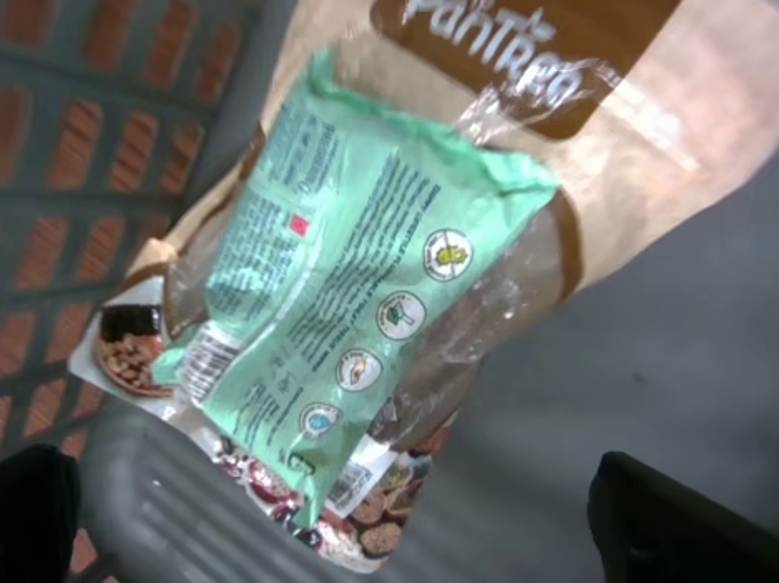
Q: How far ahead of the fingertips, in the direction they point, is the green packet at (342, 269) (cm)? Leave out the unit.
A: 6.4
Q: How far to the side of the end effector does the green packet at (342, 269) lie (cm)?
A: 0.5 to the right
Q: From what the wrist cam shows, up or down to be dead-on the green packet at (342, 269)?
A: up
